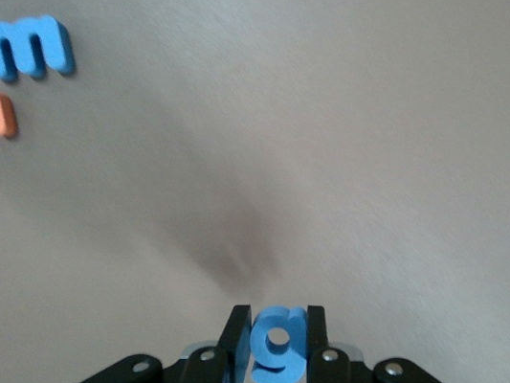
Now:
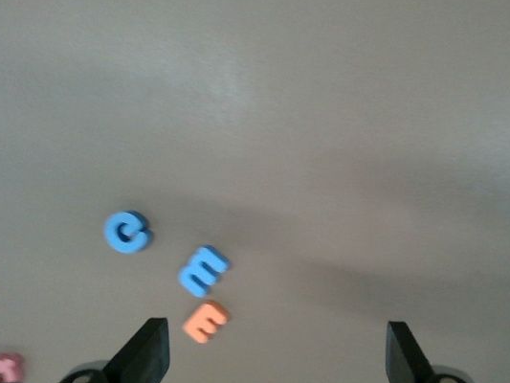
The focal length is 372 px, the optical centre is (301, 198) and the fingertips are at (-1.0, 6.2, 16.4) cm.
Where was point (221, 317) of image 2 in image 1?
[1, 126]
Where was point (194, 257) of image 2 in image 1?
[29, 21]
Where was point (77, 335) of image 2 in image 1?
out of view
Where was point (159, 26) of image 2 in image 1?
out of view
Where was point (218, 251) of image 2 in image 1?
[69, 40]
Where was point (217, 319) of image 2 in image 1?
out of view
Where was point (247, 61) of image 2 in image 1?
out of view
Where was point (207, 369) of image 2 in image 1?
out of view
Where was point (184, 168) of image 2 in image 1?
out of view
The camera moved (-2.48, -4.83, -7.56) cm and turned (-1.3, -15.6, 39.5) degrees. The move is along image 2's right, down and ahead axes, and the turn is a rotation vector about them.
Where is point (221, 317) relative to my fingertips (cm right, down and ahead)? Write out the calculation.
In image 1: (1, 126)
Lens distortion: small
Without the rotation = (1, 126) rotated by (1.3, 15.6, -39.5) degrees = (151, 275)
Disparity in x = 151 − 221 = -70 px
Pixels from centre = 151 − 301 = -150 px
Depth = (focal length × move right − pixels from centre × move ahead) ÷ disparity = (372 × (-2.48) − (-150) × (-7.56)) ÷ (-70) = (-922.56 − 1134) ÷ (-70) = -2056.56 ÷ (-70) = 29.4 cm
Right of the camera = (x − centre x) × depth ÷ focal length = (221 − 301) × 29.4 ÷ 372 = -6.3 cm
Down from the camera = (y − centre y) × depth ÷ focal length = (317 − 198) × 29.4 ÷ 372 = 9.4 cm
Offset = (right, down, depth) − fingertips = (-6.3, 9.4, 29.4) − (-1.0, 6.2, 16.4) = (-5.3, 3.2, 13.0) cm
Would the fingertips close on that exact spot? no
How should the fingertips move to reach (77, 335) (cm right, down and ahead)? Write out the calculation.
In image 1: out of view, so can't triangulate
Depth ≈ 30.9 cm
Right of the camera ≈ -18.9 cm
Down from the camera ≈ 11.5 cm
Offset = (right, down, depth) − fingertips = (-18.9, 11.5, 30.9) − (-1.0, 6.2, 16.4) = (-17.9, 5.3, 14.5) cm
Would the fingertips close on that exact spot? no
